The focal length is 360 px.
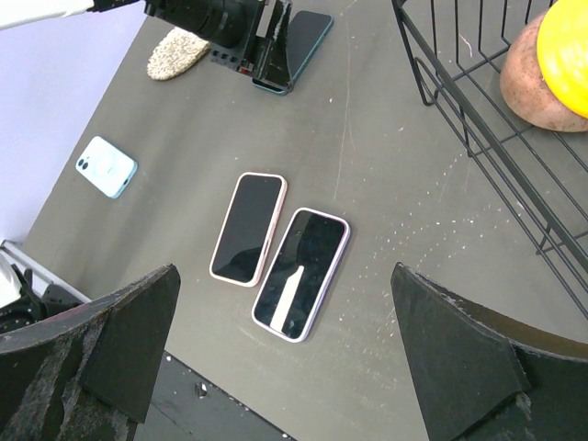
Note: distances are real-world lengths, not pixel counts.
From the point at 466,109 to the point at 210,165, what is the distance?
383 millimetres

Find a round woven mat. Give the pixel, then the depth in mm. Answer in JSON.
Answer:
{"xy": [177, 54], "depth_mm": 671}

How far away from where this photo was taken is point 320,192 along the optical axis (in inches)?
18.13

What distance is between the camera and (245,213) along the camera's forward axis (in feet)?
1.583

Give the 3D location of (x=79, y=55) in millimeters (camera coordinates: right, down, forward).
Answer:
(-432, -338, 716)

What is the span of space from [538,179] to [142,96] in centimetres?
65.9

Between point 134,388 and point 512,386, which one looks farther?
point 134,388

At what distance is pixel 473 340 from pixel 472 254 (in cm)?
31.3

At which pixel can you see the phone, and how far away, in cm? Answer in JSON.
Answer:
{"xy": [107, 166], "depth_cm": 63.9}

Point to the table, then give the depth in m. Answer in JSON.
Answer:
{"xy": [284, 367], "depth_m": 0.407}

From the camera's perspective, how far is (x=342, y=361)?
38.4cm

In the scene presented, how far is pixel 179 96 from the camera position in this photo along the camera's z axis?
0.638m

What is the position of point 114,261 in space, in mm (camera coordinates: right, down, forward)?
(-288, 61, 574)

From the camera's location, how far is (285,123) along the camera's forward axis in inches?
20.48

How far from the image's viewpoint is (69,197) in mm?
678

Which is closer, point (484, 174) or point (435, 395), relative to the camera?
point (435, 395)

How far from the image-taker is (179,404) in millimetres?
441

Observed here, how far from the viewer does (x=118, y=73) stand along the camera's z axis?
748 mm

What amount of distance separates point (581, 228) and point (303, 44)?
432 millimetres

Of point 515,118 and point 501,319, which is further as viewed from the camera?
point 515,118
